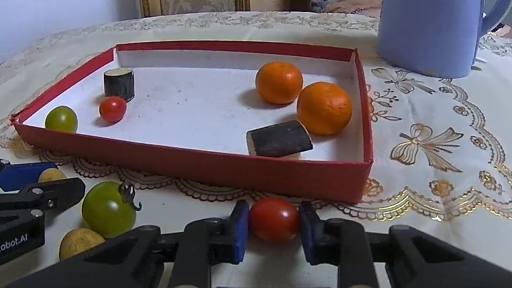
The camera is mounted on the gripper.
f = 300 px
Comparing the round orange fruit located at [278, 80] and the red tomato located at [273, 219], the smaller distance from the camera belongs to the red tomato.
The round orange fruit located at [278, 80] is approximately 4 cm in width.
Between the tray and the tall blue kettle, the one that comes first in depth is the tray.
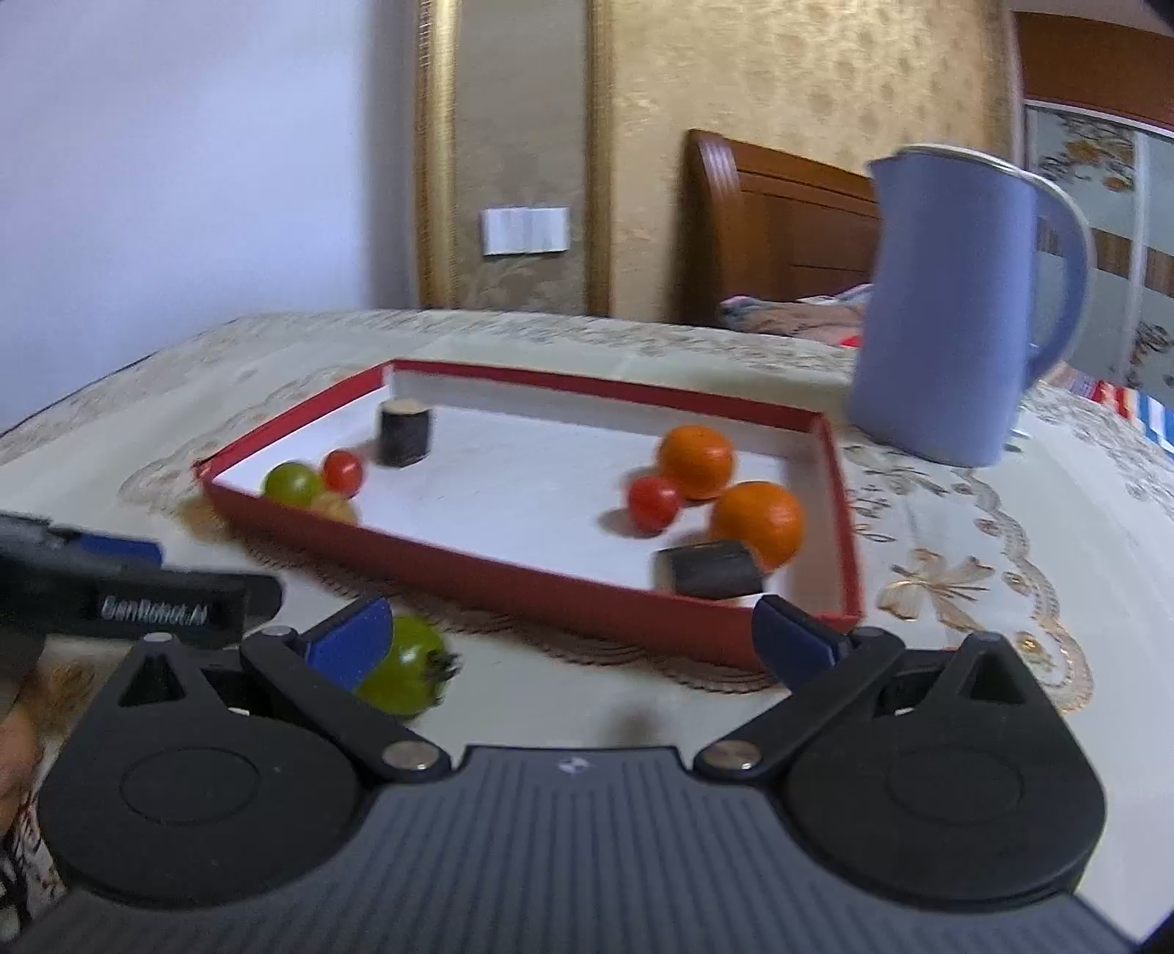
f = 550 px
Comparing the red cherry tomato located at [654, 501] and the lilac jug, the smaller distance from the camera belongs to the red cherry tomato.
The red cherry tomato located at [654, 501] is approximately 3 cm in width.
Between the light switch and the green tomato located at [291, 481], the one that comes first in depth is the green tomato.
